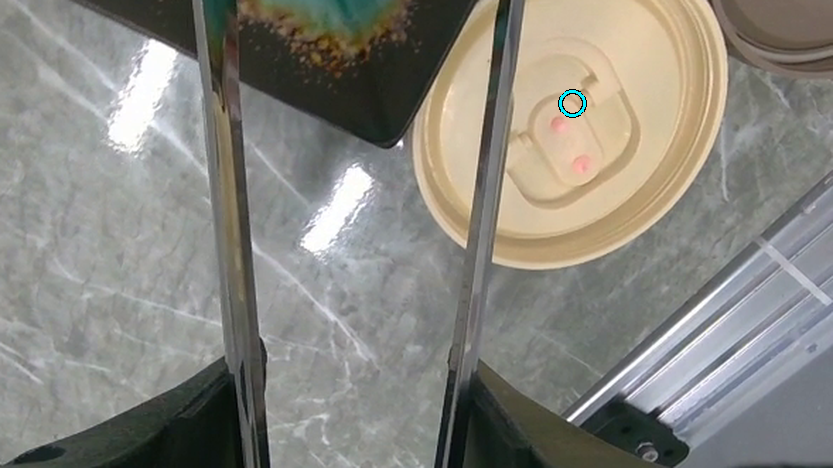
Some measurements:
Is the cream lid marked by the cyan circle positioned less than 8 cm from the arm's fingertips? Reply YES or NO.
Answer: NO
